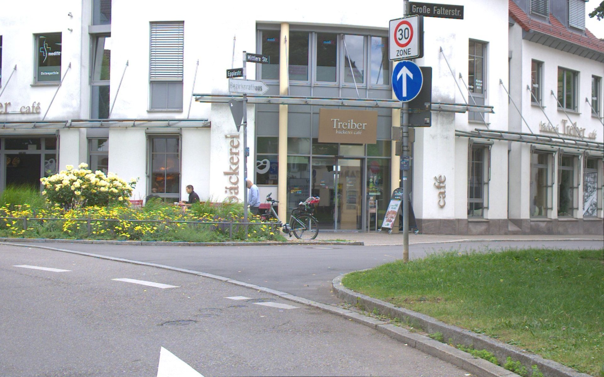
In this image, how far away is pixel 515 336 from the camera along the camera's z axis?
8.49m

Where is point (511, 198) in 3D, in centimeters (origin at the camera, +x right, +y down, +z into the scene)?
(715, 47, 3641)

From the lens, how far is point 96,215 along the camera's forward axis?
22909 mm

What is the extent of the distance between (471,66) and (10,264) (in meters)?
20.5

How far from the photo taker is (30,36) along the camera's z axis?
3434 centimetres

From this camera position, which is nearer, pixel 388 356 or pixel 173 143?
pixel 388 356

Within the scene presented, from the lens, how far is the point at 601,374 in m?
6.93

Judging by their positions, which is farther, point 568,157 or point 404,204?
point 568,157

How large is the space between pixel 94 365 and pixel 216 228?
15.3 meters

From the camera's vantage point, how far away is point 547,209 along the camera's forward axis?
1544 inches

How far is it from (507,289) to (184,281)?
5275 millimetres

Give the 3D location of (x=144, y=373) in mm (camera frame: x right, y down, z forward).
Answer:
(-1182, 1429, 8206)

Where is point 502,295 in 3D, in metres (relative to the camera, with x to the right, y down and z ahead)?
(2.01, 1.10, 10.70)

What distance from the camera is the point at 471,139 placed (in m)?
34.8

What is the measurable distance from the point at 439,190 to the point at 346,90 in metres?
4.28

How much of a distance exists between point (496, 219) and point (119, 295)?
945 inches

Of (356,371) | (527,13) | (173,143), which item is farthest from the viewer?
(527,13)

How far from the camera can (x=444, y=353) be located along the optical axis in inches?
335

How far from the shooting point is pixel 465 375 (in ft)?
26.0

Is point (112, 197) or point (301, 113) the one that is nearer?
point (112, 197)

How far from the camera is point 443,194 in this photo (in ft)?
111

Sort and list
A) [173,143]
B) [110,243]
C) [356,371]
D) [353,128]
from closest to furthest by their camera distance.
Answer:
[356,371] < [110,243] < [353,128] < [173,143]

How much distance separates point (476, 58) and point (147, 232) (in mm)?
15869
